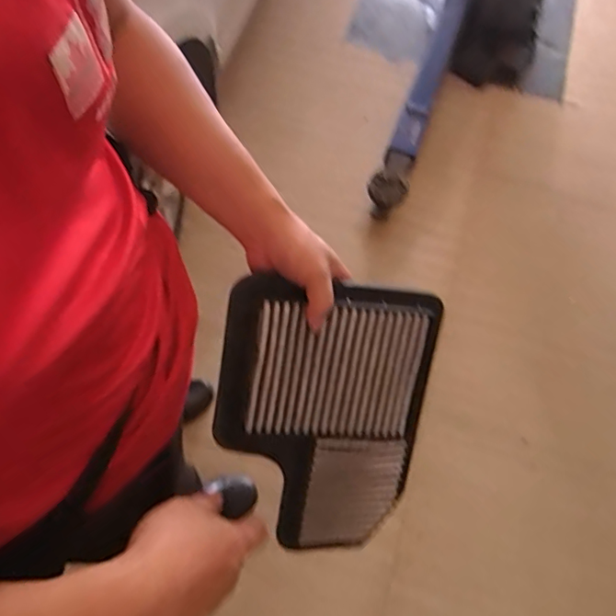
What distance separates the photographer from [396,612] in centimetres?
131.0

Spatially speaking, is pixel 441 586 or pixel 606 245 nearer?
pixel 441 586

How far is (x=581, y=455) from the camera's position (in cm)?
150.8

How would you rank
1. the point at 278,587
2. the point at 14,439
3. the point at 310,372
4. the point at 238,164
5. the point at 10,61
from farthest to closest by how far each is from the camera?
1. the point at 278,587
2. the point at 310,372
3. the point at 238,164
4. the point at 14,439
5. the point at 10,61

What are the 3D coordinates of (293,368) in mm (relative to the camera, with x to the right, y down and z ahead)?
(-14, 59, 532)

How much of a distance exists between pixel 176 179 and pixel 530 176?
167.6 cm

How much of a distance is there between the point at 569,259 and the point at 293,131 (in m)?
1.043

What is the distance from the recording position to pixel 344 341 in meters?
0.539

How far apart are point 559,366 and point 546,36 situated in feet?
4.317

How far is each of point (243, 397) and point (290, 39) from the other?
1878mm

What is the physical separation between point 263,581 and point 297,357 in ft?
3.225

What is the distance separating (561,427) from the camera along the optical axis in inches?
60.66

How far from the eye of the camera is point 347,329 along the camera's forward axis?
536 millimetres

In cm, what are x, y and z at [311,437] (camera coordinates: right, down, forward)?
(0.3, 13.2, 56.1)

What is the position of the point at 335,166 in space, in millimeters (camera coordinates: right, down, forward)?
(94, -493, 1841)

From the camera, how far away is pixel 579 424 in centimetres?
154.5

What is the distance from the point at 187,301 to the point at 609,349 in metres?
1.543

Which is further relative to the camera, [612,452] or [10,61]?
[612,452]

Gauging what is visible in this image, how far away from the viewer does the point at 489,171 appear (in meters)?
1.826

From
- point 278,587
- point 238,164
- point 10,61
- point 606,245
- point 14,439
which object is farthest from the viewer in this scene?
point 606,245

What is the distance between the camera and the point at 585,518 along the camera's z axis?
1.438m

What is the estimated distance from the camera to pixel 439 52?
1.874 metres

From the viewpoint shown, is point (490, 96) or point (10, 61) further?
point (490, 96)
